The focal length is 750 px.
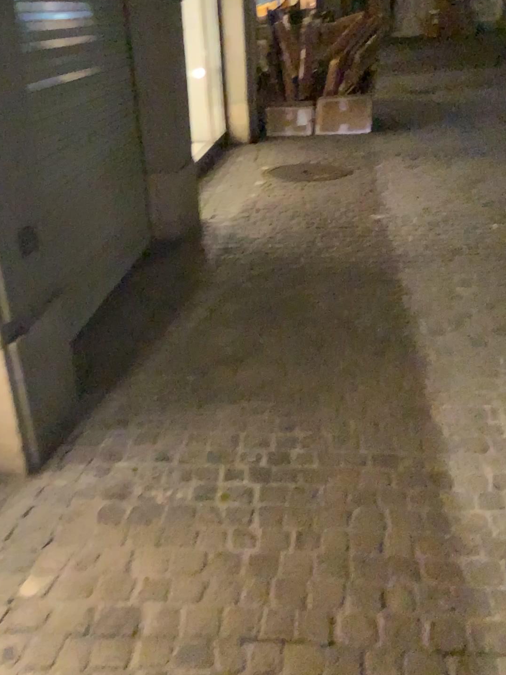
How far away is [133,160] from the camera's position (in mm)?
4379

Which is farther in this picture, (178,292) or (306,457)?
(178,292)

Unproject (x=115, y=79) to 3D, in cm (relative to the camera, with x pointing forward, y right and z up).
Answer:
(410, -74, 139)

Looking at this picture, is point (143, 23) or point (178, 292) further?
point (143, 23)

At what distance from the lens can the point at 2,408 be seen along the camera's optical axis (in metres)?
2.25

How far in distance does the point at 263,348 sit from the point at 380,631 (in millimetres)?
1636

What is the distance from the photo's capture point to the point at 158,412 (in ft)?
8.99

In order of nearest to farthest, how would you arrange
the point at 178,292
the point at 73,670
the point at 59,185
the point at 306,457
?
the point at 73,670, the point at 306,457, the point at 59,185, the point at 178,292

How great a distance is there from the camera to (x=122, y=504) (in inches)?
88.1

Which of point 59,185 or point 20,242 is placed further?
point 59,185

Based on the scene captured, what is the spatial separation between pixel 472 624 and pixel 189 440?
1.14 meters

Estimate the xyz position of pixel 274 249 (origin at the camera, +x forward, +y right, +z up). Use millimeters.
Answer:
(4498, 129, 526)

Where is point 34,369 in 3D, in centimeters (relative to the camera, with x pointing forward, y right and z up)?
(246, -72, -11)

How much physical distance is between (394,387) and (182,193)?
92.0 inches

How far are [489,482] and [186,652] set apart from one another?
3.60ft

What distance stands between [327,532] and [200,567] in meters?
0.37

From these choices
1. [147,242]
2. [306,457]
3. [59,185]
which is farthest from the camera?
[147,242]

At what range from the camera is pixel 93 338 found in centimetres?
337

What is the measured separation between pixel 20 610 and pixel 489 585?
3.86ft

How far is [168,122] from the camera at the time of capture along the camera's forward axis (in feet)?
14.6

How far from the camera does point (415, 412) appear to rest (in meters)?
2.71

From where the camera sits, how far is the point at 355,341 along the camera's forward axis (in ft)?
10.8

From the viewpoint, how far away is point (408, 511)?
2.17 m
